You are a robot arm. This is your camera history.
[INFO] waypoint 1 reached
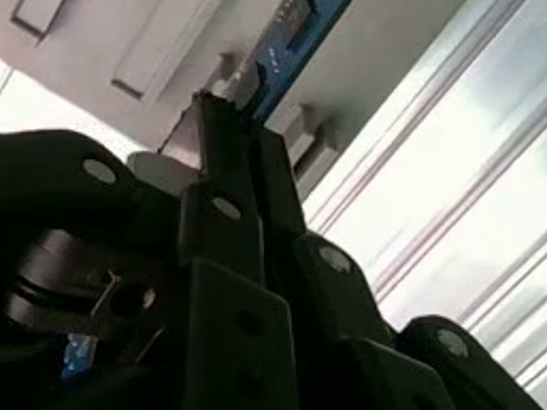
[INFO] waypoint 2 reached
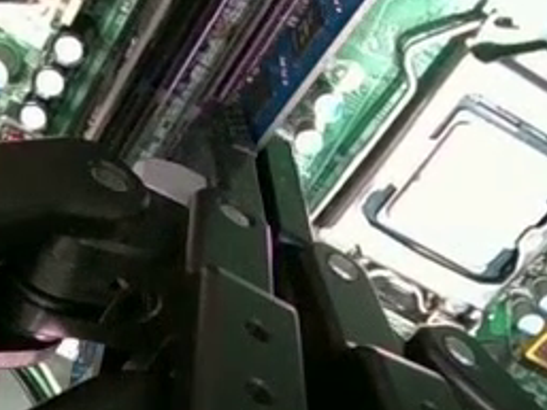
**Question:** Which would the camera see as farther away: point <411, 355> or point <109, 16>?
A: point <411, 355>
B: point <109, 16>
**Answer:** B: point <109, 16>

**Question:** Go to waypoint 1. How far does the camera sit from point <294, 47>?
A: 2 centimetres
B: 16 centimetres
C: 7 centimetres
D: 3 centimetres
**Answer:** B: 16 centimetres

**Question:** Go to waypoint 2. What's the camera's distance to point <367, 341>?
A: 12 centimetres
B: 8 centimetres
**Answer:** A: 12 centimetres

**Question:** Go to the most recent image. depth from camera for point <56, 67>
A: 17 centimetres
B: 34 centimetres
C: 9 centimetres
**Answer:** A: 17 centimetres

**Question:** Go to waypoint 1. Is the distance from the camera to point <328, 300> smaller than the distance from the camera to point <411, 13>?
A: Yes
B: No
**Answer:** A: Yes

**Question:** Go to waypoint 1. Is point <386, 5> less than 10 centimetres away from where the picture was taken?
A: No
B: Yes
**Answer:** A: No

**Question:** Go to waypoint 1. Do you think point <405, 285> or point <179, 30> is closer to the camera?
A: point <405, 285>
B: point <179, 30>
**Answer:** B: point <179, 30>

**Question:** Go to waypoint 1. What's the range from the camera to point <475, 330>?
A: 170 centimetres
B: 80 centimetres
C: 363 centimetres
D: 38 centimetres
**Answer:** D: 38 centimetres

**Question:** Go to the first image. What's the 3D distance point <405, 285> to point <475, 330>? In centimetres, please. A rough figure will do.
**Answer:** 4 centimetres

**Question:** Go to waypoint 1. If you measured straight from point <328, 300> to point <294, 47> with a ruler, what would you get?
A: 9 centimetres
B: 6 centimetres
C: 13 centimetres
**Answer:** B: 6 centimetres

